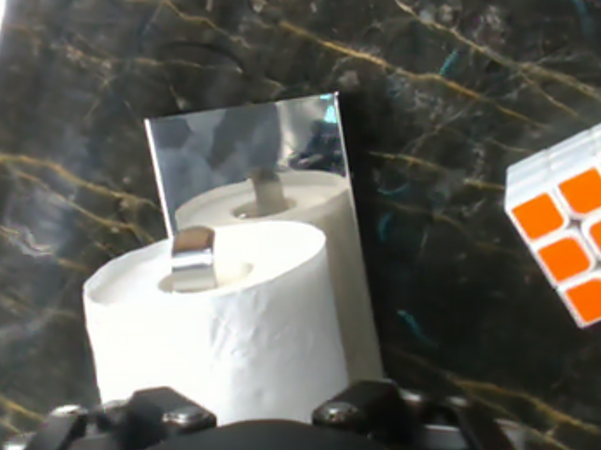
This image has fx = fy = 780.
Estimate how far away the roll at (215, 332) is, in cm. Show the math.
True size ≈ 9.6 cm
Endpoints: (92, 352), (335, 313)
Apparent size = sqrt((335 - 92)^2 + (352 - 313)^2) = 246 px
Distance from the camera = focal length * true size / apparent size = 780 * 9.6 / 246 = 30.4 cm
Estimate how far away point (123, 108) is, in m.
0.39
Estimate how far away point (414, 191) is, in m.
0.36
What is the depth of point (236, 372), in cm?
28.0
